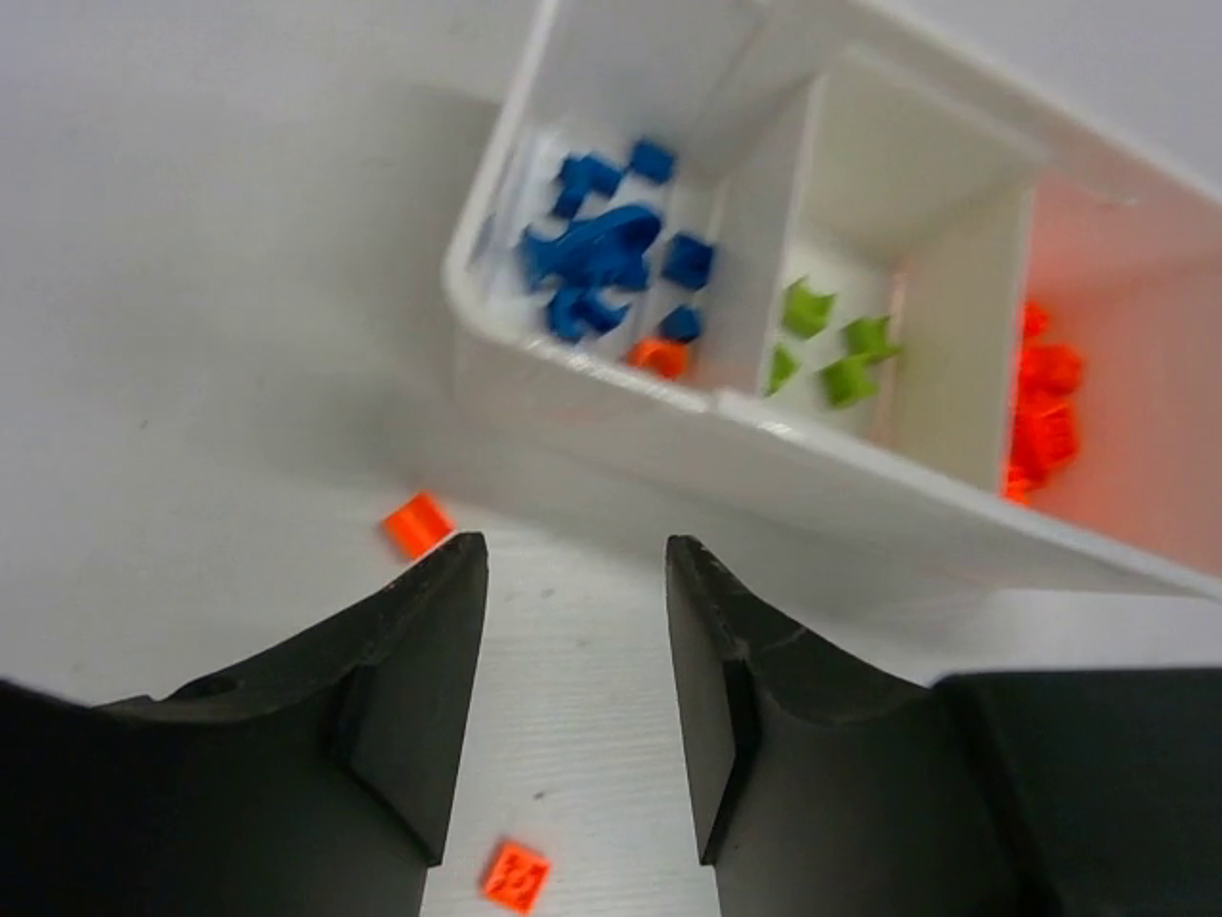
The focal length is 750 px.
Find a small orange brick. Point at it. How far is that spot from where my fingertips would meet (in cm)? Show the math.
Where the fingertips would meet: at (586, 550), depth ~ 14.9 cm
Small orange brick: at (417, 526), depth ~ 23.0 cm
Ahead = object depth - fingertip depth = 23.0 - 14.9 = 8.1 cm
Right of the fingertips ~ -5.5 cm
Down from the fingertips ~ 0.1 cm
Total distance = sqrt(ahead**2 + right**2 + down**2) = sqrt(8.1**2 + (-5.5)**2 + 0.1**2) = 9.8 cm
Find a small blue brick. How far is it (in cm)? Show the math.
Location: (652, 161)
Edges: (632, 151), (673, 171)
Span in the image = sqrt((673 - 632)**2 + (171 - 151)**2) = 46 px
Physical span ~ 1.7 cm
Depth = focal length * physical span / span in the image = 750 * 1.7 / 46 = 27.7 cm
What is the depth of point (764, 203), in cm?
24.3
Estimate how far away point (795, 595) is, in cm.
27.6
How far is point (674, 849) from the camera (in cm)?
24.3
